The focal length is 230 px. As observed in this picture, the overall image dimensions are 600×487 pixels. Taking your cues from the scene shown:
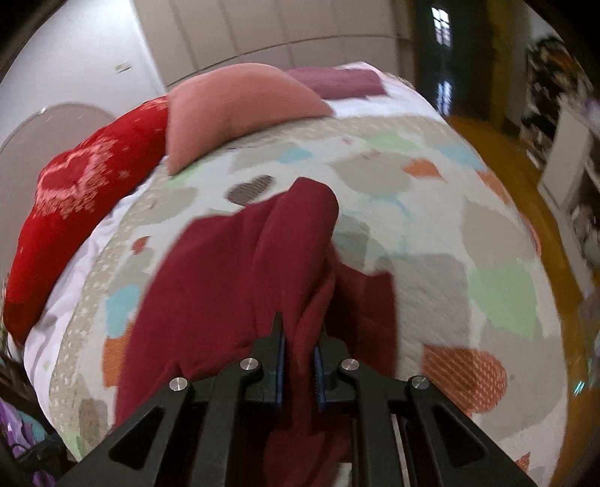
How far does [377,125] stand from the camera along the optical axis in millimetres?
390

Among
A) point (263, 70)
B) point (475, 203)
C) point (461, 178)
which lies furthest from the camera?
point (263, 70)

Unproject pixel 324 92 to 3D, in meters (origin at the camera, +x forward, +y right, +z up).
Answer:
(0.536, 0.084, 0.478)

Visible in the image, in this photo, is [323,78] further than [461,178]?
Yes

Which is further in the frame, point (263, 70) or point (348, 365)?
point (263, 70)

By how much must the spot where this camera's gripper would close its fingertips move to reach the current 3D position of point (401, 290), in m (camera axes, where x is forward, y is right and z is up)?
(0.056, 0.091, 0.008)

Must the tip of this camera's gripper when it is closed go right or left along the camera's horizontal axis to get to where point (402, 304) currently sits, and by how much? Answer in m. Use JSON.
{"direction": "right", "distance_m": 0.089}

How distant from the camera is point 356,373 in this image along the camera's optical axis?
0.234 feet

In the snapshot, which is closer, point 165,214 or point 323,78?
point 165,214

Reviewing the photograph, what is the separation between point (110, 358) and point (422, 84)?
2.965m

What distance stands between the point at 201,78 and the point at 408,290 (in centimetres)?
66.2

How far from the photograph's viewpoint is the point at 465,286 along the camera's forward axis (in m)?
0.167

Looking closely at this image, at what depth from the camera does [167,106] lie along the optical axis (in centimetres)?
52.8

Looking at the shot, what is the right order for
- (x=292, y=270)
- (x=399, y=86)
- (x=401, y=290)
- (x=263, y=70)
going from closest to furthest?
(x=292, y=270), (x=401, y=290), (x=263, y=70), (x=399, y=86)

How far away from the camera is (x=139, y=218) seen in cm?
37.7

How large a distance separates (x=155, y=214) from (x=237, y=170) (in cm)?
17.5

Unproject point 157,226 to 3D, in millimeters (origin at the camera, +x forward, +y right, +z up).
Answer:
(341, -235, 54)

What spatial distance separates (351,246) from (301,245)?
0.376 ft

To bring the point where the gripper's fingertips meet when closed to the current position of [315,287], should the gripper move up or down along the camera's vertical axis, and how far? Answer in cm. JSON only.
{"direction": "up", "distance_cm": 2.2}

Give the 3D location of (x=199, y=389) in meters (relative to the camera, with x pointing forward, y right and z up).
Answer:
(0.066, -0.034, -0.046)

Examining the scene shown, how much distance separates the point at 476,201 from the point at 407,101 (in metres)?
0.436

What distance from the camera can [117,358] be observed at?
202 mm

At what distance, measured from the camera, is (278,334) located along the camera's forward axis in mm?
95

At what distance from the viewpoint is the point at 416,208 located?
0.759 ft

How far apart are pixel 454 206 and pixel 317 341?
0.239 m

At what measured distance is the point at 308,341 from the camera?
0.095 m

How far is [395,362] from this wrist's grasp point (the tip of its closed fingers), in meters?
0.088
